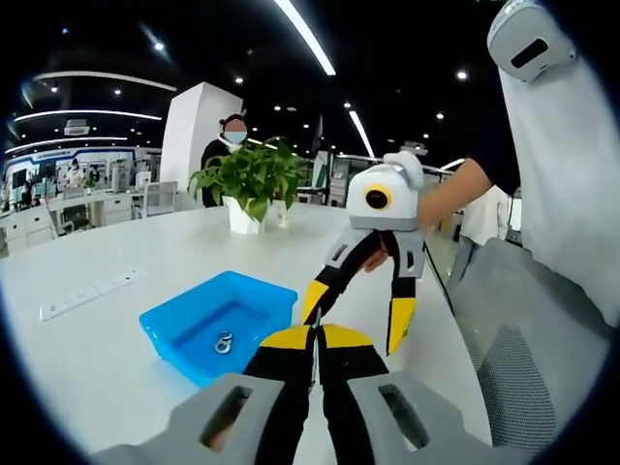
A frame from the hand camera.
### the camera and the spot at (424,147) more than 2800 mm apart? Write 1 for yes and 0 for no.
1

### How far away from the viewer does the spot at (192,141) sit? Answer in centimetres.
Depth: 250.0 cm.

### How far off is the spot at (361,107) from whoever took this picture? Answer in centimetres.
It's 358.4 cm away.

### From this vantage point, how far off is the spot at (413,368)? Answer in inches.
About 7.2 in from the camera.

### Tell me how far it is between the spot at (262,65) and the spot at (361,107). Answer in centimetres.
Roughly 221.3 cm in a straight line.

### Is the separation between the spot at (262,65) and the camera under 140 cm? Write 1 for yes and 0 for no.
0

